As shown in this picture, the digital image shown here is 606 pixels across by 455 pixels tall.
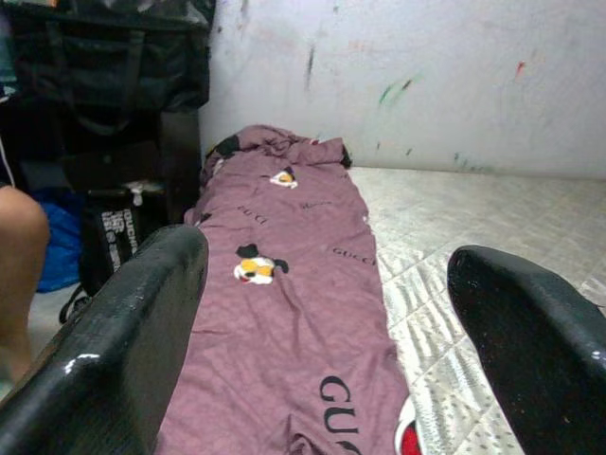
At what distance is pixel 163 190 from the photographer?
1142 millimetres

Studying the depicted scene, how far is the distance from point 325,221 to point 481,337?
88.7 cm

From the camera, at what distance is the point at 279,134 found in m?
1.369

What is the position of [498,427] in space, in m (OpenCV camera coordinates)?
(0.254, 0.267, 0.508)

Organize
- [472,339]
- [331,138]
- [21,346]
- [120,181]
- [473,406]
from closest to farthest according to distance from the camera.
[472,339] → [473,406] → [21,346] → [120,181] → [331,138]

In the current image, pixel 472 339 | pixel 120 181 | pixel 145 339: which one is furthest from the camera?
pixel 120 181

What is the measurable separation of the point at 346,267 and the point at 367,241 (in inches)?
5.55

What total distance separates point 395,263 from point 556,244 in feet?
1.523

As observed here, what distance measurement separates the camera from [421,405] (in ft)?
1.755

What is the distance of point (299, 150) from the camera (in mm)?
1341

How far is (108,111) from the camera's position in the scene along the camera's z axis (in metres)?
0.975

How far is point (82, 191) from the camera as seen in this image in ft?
3.643

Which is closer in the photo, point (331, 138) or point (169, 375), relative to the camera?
point (169, 375)

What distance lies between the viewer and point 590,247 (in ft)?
3.223

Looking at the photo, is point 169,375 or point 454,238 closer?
point 169,375

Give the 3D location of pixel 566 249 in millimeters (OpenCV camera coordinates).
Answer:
(653, 59, 963)

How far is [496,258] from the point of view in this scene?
86mm

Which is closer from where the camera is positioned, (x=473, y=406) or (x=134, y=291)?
(x=134, y=291)

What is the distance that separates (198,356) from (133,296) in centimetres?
54.4

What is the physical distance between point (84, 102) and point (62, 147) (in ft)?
0.574

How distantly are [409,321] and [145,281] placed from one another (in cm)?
67.2

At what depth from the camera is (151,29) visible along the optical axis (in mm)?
914

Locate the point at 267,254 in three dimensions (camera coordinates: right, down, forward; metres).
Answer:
(-0.082, 0.060, 0.826)
